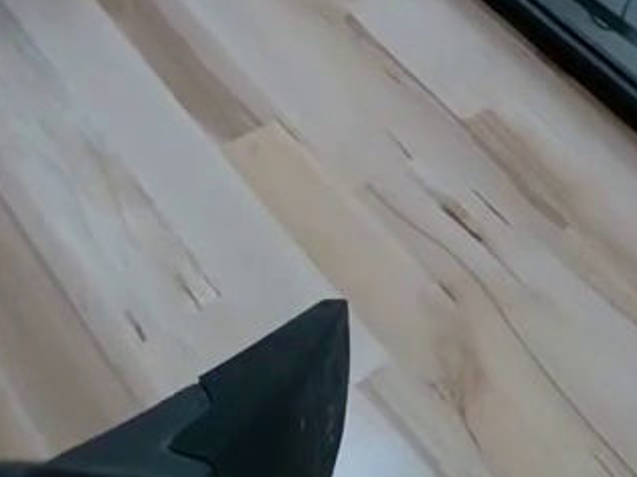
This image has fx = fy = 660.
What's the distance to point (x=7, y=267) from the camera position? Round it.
I'd estimate 32 cm.
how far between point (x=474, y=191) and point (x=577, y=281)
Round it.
About 8 cm.
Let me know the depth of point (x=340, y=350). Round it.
10 cm.
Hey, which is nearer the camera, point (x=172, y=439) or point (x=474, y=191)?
I'd say point (x=172, y=439).
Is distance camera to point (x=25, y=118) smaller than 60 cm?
yes
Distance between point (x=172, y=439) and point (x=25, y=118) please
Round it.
About 34 cm, straight-line.
